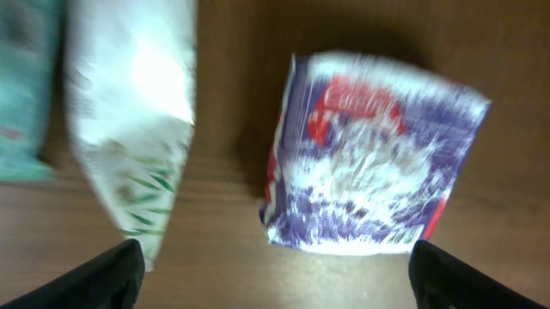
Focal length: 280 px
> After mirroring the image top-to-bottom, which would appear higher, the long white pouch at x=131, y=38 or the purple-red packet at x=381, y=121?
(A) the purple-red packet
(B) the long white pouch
A
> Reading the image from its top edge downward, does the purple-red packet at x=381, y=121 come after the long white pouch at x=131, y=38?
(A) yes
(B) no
A
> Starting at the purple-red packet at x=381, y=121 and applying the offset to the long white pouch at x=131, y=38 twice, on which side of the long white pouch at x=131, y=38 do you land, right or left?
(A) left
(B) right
A
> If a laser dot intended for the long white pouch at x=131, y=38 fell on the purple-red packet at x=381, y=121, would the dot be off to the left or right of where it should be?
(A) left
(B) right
B
